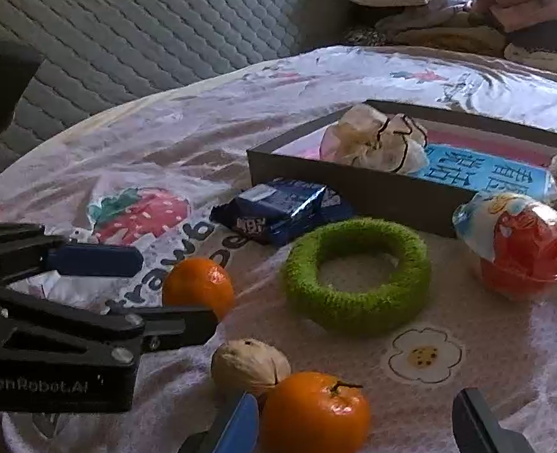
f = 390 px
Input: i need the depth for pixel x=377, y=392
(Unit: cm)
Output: Roughly 14.6 cm from the viewpoint.
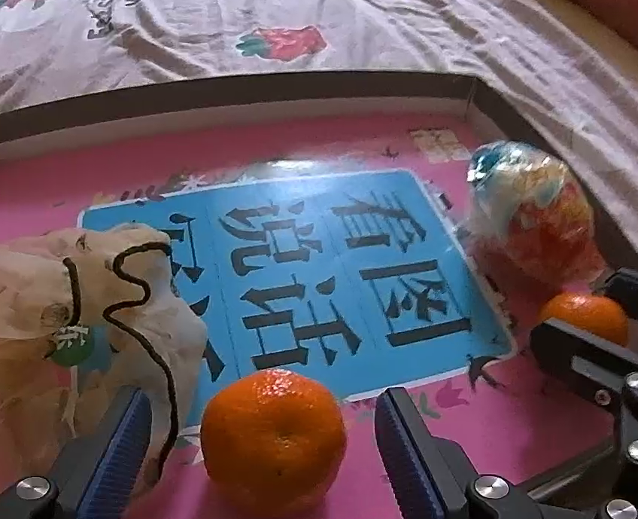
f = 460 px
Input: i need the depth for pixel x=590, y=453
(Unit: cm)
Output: Roughly 14.5 cm from the viewpoint.
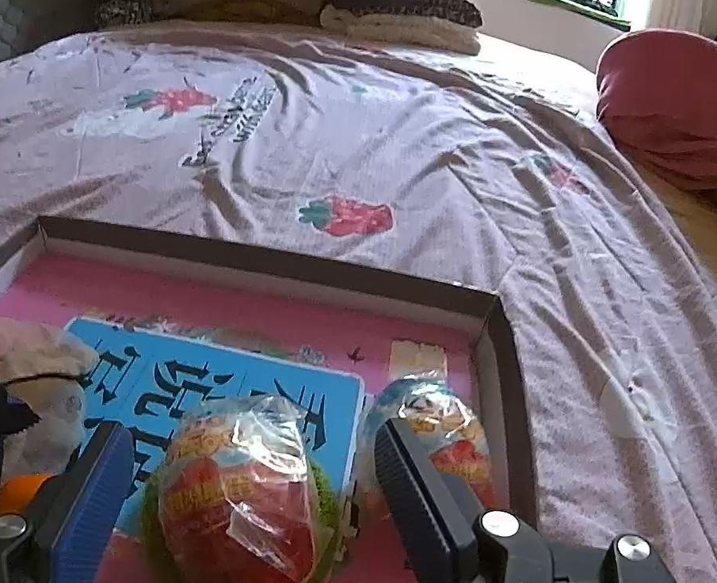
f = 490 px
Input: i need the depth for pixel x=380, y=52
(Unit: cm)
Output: Roughly 80.7 cm from the viewpoint.
